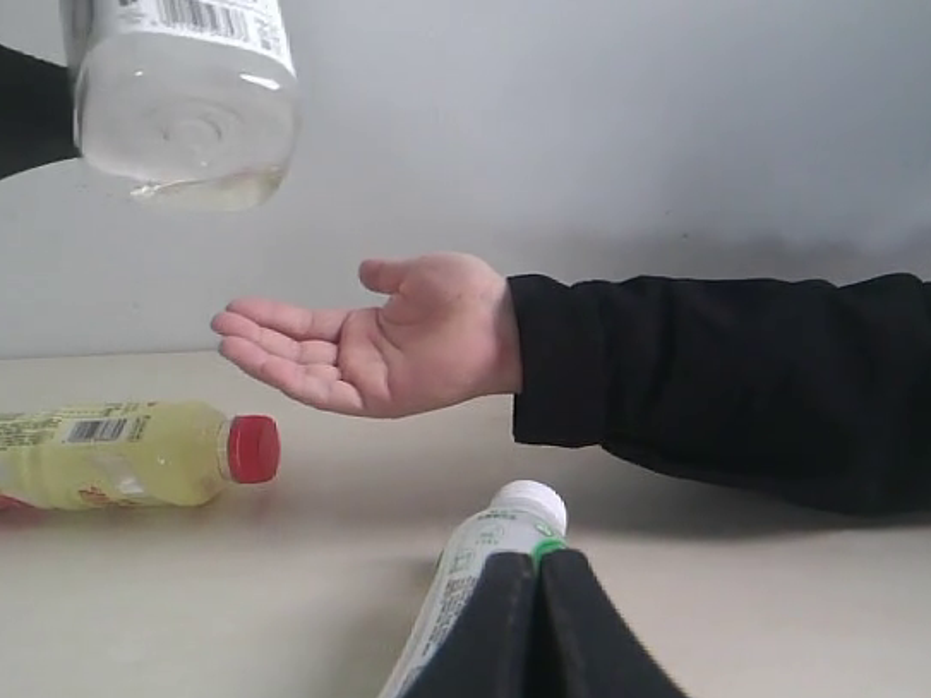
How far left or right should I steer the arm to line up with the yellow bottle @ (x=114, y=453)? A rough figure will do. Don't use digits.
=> left twenty-three centimetres
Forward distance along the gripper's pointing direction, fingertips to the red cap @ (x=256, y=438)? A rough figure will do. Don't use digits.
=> thirty-five centimetres
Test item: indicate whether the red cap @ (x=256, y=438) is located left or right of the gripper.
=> left
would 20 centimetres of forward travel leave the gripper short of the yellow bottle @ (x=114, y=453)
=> yes
